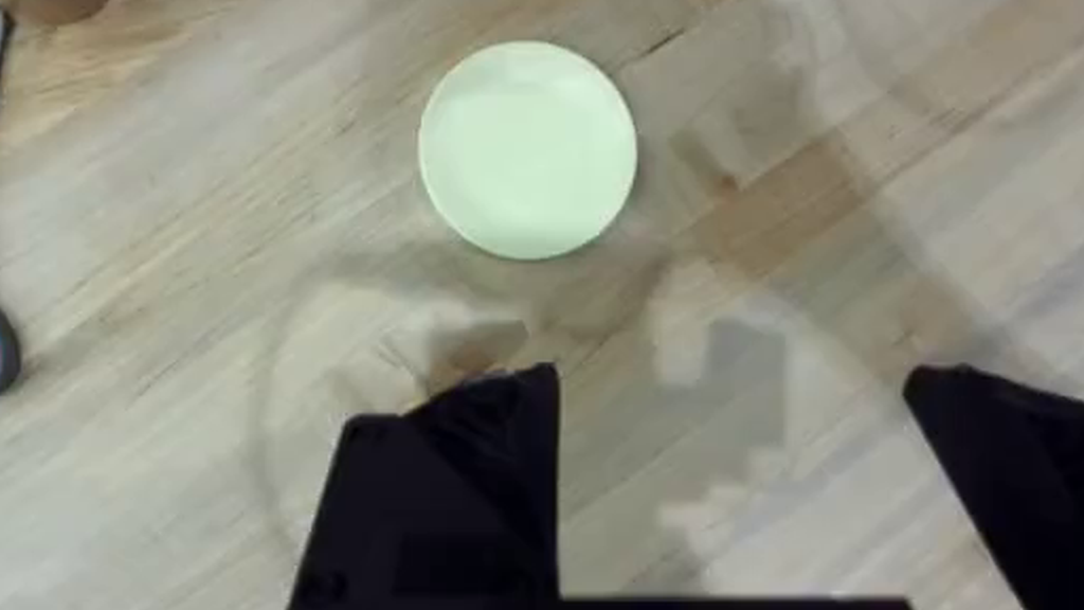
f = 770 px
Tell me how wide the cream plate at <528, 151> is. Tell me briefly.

For the cream plate at <528, 151>, the width is 11.6 centimeters.

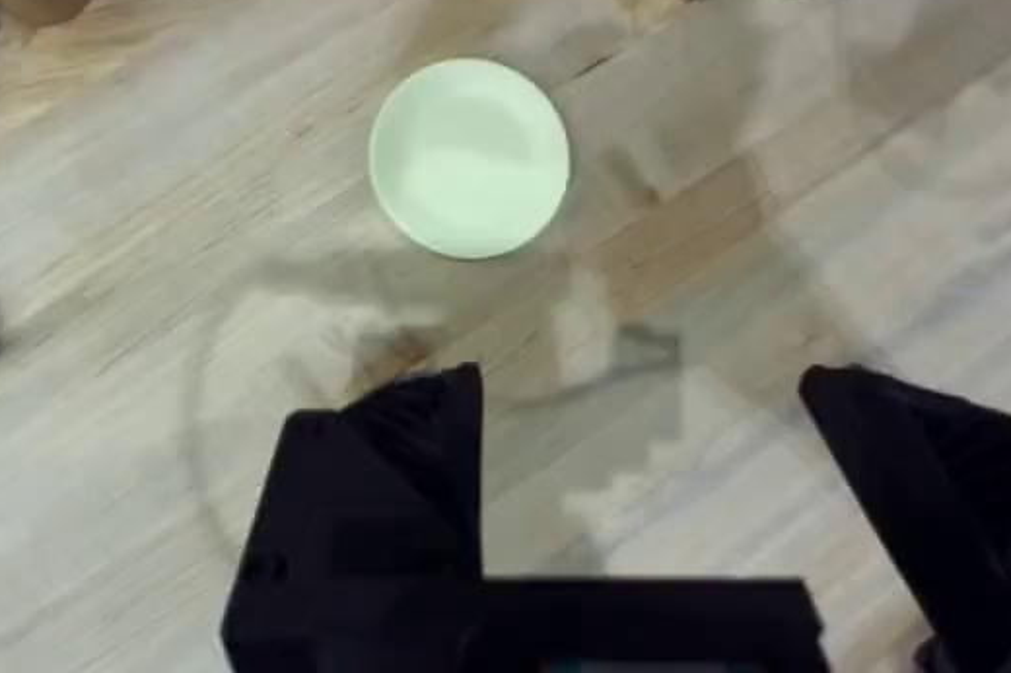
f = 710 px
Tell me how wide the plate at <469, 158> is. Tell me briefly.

For the plate at <469, 158>, the width is 11.6 centimeters.

